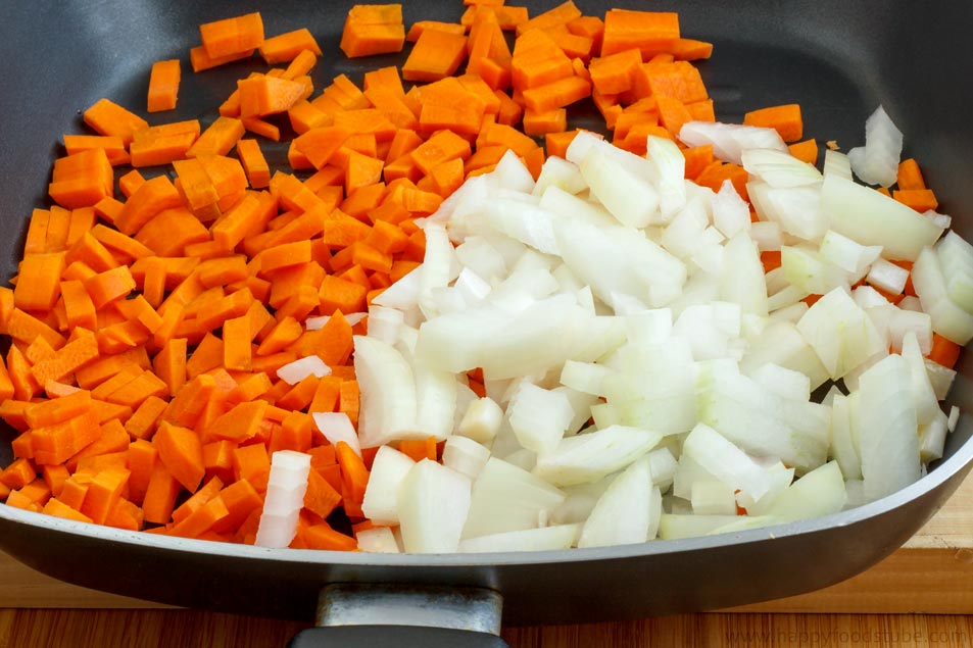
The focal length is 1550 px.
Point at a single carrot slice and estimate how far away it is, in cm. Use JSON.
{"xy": [113, 119], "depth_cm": 40.7}
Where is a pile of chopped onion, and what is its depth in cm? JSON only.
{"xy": [660, 351], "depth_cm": 33.2}
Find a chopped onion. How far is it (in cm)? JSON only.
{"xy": [730, 139], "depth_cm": 38.5}
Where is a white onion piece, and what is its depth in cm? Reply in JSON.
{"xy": [887, 428], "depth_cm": 32.2}
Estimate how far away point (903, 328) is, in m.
0.348
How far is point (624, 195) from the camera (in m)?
0.359
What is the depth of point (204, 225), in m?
0.388
